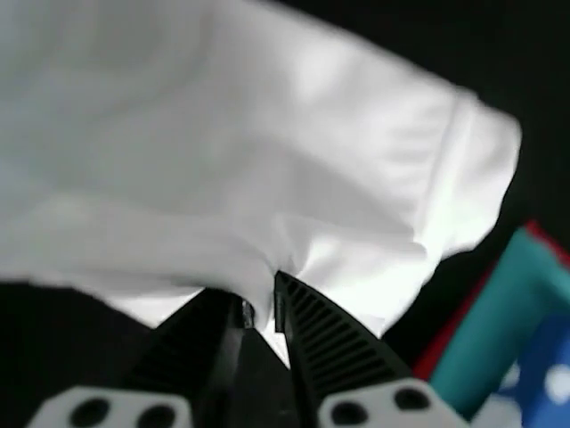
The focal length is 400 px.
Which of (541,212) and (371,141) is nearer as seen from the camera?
(371,141)

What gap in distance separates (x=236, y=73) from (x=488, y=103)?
0.114 meters

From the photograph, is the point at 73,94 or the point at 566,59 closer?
the point at 73,94

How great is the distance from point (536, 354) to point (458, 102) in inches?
3.90

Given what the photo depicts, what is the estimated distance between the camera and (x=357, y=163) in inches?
6.18

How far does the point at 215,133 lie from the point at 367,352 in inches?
3.68

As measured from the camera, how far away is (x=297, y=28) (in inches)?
5.71

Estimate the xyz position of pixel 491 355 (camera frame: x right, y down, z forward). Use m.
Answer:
(0.082, 0.057, 0.158)

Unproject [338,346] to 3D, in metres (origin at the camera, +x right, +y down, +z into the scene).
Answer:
(0.013, 0.031, 0.091)

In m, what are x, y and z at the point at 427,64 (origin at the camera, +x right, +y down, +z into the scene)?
(0.063, -0.061, 0.174)

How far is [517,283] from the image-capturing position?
0.540 feet

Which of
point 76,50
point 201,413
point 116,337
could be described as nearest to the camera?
point 201,413

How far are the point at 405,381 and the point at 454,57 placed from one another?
0.147 m

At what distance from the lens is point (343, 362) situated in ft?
0.280

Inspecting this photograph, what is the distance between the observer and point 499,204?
17.0cm

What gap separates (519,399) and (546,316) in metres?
0.034

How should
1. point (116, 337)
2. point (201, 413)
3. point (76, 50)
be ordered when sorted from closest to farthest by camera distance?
1. point (201, 413)
2. point (76, 50)
3. point (116, 337)

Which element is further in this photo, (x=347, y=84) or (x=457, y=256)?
(x=457, y=256)

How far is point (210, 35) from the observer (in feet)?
0.463

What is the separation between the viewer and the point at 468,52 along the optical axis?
0.576ft

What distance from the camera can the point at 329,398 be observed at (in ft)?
0.243

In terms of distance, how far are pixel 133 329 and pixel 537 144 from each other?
0.644 feet

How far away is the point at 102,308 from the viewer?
0.167 meters
